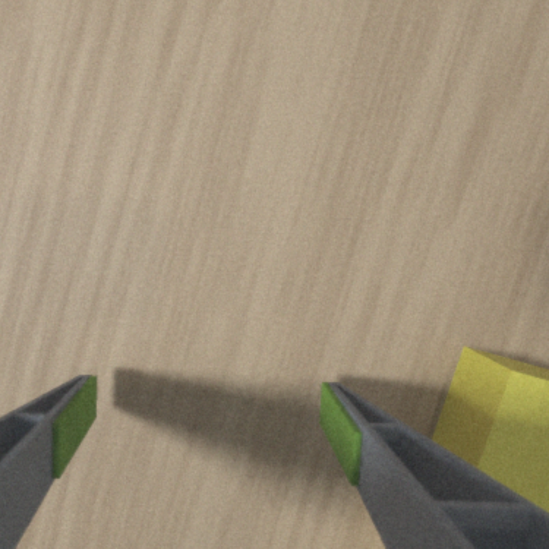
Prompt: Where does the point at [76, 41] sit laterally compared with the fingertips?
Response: Best guess: 3.7 cm left.

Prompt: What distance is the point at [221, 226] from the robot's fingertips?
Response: About 5.0 cm straight-line.

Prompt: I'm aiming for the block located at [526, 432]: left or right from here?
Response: Right, no doubt.

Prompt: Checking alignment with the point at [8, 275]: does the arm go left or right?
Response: That's left.

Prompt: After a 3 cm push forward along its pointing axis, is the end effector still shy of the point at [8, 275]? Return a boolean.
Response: false

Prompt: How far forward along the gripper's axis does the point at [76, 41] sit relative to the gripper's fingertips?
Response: Around 1.1 cm forward.

